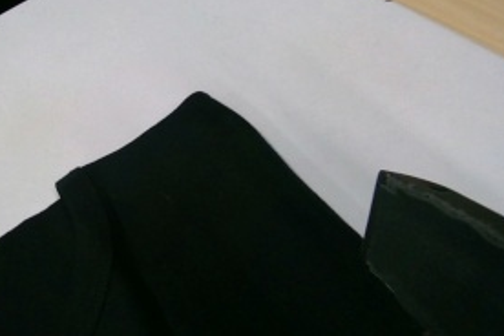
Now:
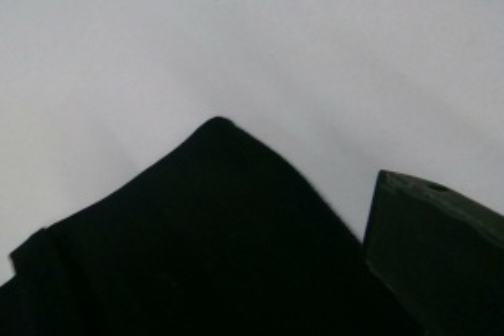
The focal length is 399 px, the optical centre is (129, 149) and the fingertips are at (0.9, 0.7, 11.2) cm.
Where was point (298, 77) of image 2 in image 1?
[258, 68]
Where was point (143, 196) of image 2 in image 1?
[148, 145]
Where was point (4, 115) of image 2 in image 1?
[46, 97]
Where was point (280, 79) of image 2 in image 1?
[245, 69]
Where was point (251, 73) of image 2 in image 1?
[225, 65]
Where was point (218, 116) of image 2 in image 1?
[199, 91]
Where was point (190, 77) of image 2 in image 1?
[182, 68]
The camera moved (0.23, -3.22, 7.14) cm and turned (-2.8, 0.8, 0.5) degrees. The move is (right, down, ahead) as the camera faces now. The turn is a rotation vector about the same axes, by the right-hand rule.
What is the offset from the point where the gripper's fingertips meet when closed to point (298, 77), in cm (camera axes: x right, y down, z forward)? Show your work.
In image 1: (258, 68)
Lens distortion: small
Corrected for the turn = (258, 68) rotated by (2.8, -0.8, -0.5) degrees = (252, 47)
Parallax in x = 252 - 298 = -46 px
Pixels from centre = 252 - 129 = 123 px
Depth = (focal length · move right - pixels from centre · move ahead) / parallax = (399 · 0.23 - 123 · 7.14) / (-46) = (91.77 - 878.22) / (-46) = -786.45 / (-46) = 17.1 cm
Right of the camera = (x - centre x) · depth / focal length = (298 - 129) · 17.1 / 399 = 7.2 cm
Down from the camera = (y - centre y) · depth / focal length = (77 - 149) · 17.1 / 399 = -3.1 cm
From the fingertips = (right, down, depth) - fingertips = (7.2, -3.1, 17.1) - (0.9, 0.7, 11.2) = (6.3, -3.8, 5.9) cm
Would closing now pinch that exact spot? no
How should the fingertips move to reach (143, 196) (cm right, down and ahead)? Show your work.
In image 1: (148, 145)
Lens distortion: small
Corrected for the turn = (148, 145) rotated by (2.8, -0.8, -0.5) degrees = (142, 125)
Parallax in y = 125 - 196 = -71 px
Pixels from centre = 125 - 149 = -24 px
Depth = (focal length · move down - pixels from centre · move ahead) / parallax = (399 · (-3.22) - (-24) · 7.14) / (-71) = (-1284.78 - (-171.36)) / (-71) = -1113.42 / (-71) = 15.7 cm
Right of the camera = (x - centre x) · depth / focal length = (143 - 129) · 15.7 / 399 = 0.6 cm
Down from the camera = (y - centre y) · depth / focal length = (196 - 149) · 15.7 / 399 = 1.8 cm
From the fingertips = (right, down, depth) - fingertips = (0.6, 1.8, 15.7) - (0.9, 0.7, 11.2) = (-0.3, 1.1, 4.5) cm
Would closing now pinch that exact spot? no
